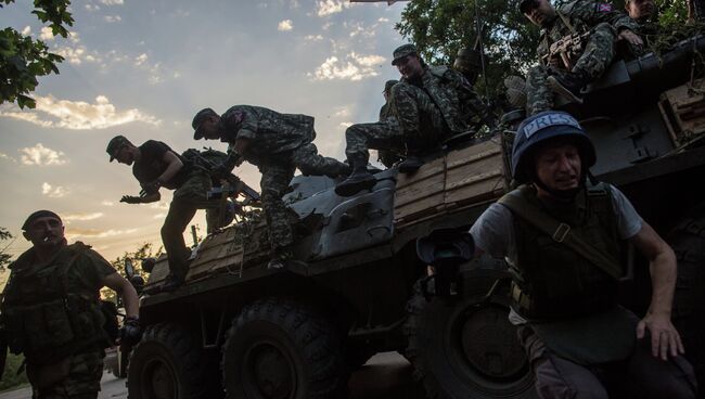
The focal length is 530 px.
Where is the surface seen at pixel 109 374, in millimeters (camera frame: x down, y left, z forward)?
(5616, 7807, 16984)

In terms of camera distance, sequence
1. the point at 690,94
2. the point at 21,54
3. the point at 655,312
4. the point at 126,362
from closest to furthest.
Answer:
the point at 655,312 → the point at 690,94 → the point at 21,54 → the point at 126,362

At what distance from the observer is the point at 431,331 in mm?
3680

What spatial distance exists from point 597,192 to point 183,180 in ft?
16.2

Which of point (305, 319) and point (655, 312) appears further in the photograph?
point (305, 319)

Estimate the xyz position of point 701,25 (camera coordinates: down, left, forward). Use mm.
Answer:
(-1116, -2236, 3396)

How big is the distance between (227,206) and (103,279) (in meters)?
2.15

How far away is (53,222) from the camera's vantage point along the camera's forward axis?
13.4 feet

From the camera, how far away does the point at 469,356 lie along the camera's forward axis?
11.9ft

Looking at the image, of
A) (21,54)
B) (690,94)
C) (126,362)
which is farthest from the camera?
(126,362)

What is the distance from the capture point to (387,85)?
617 cm

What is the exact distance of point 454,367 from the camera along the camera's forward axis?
365 cm

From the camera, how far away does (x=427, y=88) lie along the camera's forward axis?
481cm

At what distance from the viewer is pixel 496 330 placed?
138 inches

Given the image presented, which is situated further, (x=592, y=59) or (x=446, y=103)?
(x=446, y=103)

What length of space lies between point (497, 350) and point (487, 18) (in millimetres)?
14506

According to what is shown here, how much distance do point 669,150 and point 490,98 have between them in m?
2.25

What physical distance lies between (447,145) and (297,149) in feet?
5.21

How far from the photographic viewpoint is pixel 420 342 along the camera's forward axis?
3686 millimetres

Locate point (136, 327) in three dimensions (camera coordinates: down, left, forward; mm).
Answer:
(917, 1544, 3779)

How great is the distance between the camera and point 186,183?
5.99 m

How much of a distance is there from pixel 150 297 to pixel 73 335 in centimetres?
225
